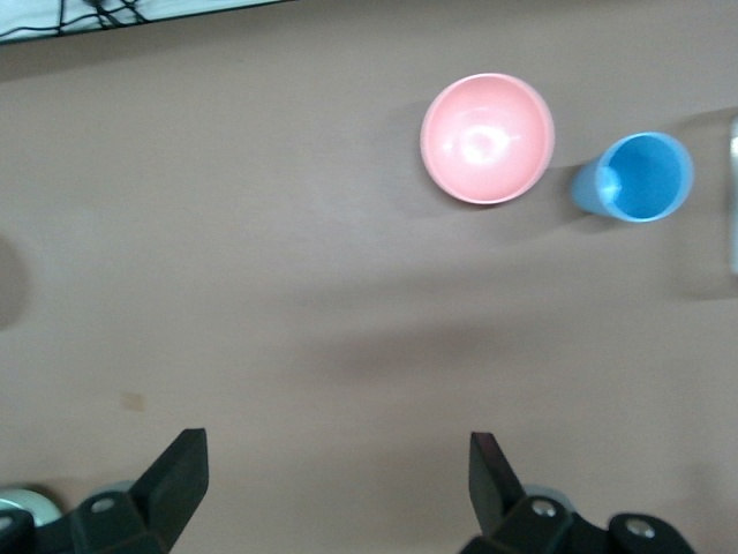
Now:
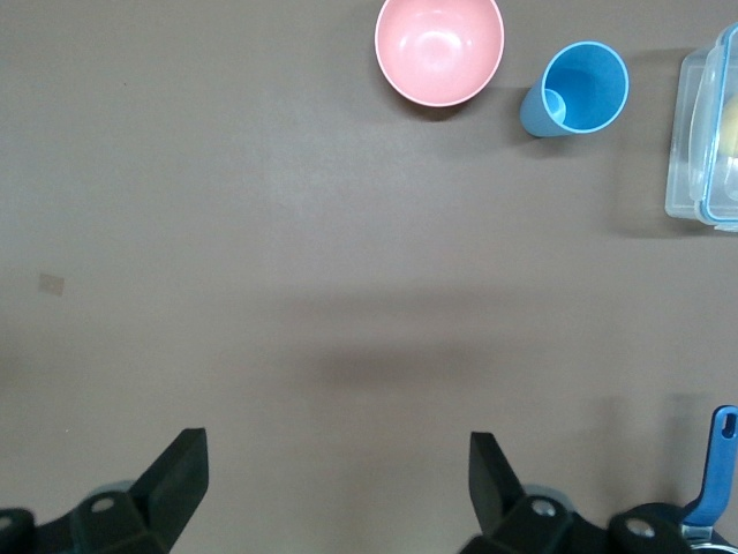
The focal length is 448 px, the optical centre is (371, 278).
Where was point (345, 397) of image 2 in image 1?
[423, 485]
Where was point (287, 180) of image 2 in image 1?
[347, 282]
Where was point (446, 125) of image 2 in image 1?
[497, 212]
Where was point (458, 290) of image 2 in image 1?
[526, 370]
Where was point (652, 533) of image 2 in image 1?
on the gripper
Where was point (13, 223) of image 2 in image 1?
[94, 348]
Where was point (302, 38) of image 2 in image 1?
[348, 147]
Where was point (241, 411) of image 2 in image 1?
[323, 507]
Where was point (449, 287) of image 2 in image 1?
[517, 369]
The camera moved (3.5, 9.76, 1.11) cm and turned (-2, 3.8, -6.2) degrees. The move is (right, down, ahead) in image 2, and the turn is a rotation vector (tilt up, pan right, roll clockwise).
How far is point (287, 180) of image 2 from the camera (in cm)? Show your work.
Same point in image 1: (347, 282)
Lens distortion: small
With the camera's turn undone = (347, 282) rotated by (2, -3.8, 6.2) degrees = (318, 262)
Shift in y = 262 - 180 = 82 px
Pixels from centre = 262 - 278 = -16 px
Depth = (focal length * move down - pixels from centre * move ahead) / shift = (448 * 9.76 - (-16) * 1.11) / 82 = (4372.48 - (-17.76)) / 82 = 4390.24 / 82 = 53.5 cm
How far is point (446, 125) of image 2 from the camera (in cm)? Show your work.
Same point in image 1: (497, 212)
Lens distortion: small
With the camera's turn undone = (497, 212) rotated by (2, -3.8, 6.2) degrees = (473, 209)
Shift in y = 209 - 125 = 84 px
Pixels from centre = 209 - 278 = -69 px
Depth = (focal length * move down - pixels from centre * move ahead) / shift = (448 * 9.76 - (-69) * 1.11) / 84 = (4372.48 - (-76.59)) / 84 = 4449.07 / 84 = 53.0 cm
